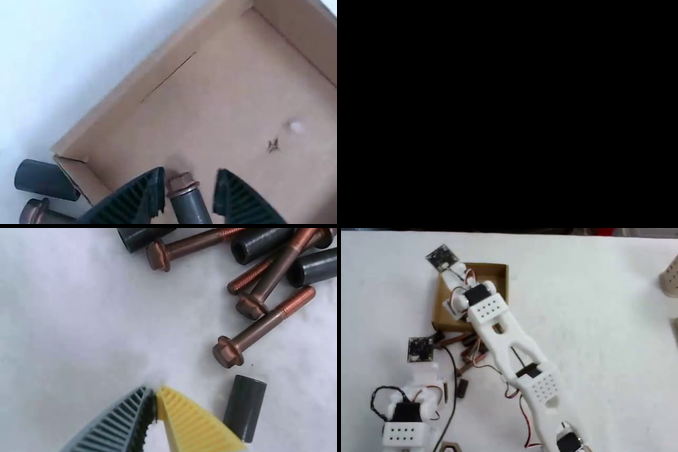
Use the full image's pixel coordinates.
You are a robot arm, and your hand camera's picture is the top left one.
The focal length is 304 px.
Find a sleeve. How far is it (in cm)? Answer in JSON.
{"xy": [46, 179], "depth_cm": 17.4}
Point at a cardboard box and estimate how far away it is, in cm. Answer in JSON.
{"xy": [184, 53], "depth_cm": 19.3}
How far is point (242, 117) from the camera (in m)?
0.205
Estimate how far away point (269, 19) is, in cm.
21.5
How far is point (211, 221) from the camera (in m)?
0.173
